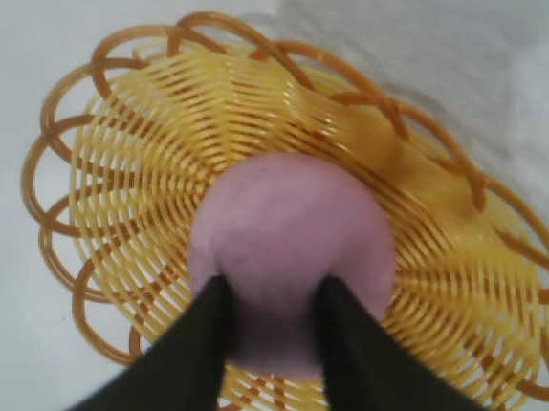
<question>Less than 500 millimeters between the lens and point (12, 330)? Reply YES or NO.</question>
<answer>YES</answer>
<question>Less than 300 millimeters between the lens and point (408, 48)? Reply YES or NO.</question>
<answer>YES</answer>
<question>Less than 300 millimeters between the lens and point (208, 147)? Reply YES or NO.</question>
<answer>YES</answer>
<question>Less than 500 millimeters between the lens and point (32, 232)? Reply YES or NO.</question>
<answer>YES</answer>
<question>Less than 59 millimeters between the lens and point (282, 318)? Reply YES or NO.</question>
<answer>NO</answer>
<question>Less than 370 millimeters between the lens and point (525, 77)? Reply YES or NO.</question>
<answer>YES</answer>
